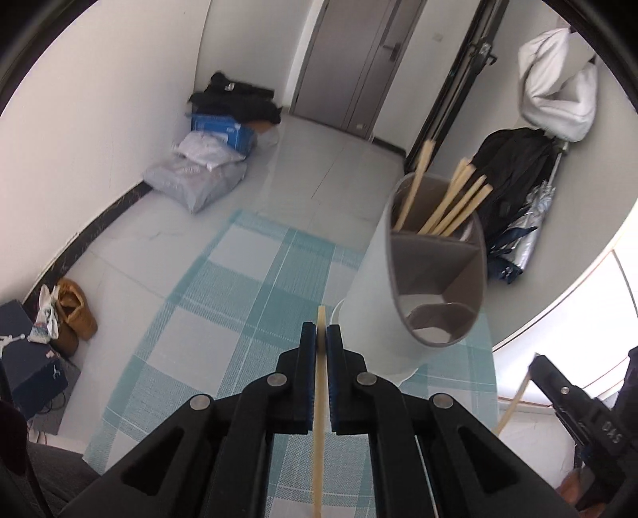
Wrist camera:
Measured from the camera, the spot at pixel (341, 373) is 8.0 centimetres away.
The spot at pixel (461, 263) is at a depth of 20.0 centimetres.
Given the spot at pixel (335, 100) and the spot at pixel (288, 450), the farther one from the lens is the spot at pixel (335, 100).
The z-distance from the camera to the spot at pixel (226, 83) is 89.7 centimetres.
